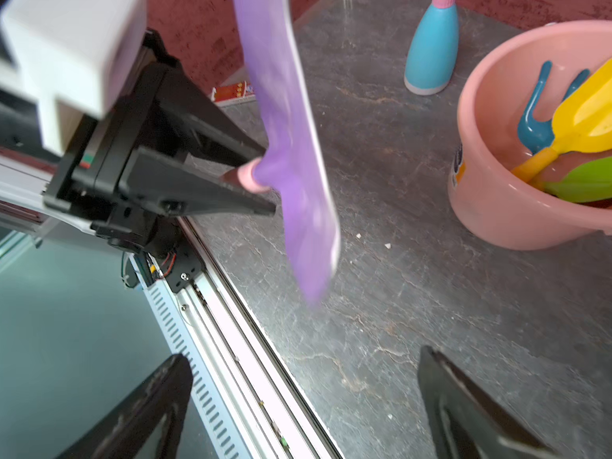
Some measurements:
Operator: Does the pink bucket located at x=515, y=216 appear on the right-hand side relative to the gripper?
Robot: yes
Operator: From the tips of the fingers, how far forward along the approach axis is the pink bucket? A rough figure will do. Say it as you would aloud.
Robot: one hundred ninety-one millimetres
